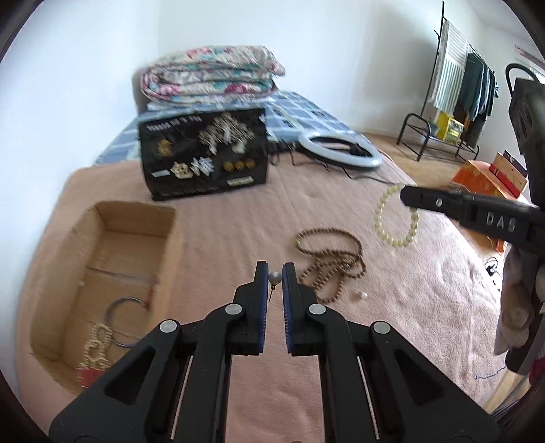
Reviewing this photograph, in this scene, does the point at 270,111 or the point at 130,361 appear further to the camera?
the point at 270,111

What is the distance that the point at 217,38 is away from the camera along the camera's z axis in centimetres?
101.7

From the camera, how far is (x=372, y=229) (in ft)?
1.162

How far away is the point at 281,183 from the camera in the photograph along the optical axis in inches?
17.04

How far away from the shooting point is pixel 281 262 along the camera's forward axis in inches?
11.30

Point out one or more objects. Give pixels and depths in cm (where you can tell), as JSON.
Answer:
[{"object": "pink blanket", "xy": [238, 218], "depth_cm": 34.4}, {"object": "pale bead strand", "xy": [97, 341]}, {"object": "clothes rack", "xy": [457, 85]}, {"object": "long brown bead necklace", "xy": [331, 262]}, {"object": "black printed bag", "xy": [204, 153], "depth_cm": 34.9}, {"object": "small pearl earring", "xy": [274, 278], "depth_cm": 12.4}]

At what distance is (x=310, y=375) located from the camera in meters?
0.176

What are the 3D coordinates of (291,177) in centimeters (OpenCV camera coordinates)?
(3.8, -8.2, 45.4)

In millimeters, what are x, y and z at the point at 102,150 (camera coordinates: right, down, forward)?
(-612, -229, 534)

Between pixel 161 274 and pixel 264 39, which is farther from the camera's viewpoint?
pixel 264 39

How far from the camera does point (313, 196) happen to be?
0.409m

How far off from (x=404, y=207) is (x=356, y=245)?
199 mm

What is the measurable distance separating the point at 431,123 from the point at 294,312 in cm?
220.9

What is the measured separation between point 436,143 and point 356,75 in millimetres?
1393

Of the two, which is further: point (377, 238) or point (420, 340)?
point (377, 238)

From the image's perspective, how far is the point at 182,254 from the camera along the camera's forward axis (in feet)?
0.913

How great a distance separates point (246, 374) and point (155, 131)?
0.377 meters

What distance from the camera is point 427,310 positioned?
0.233 m
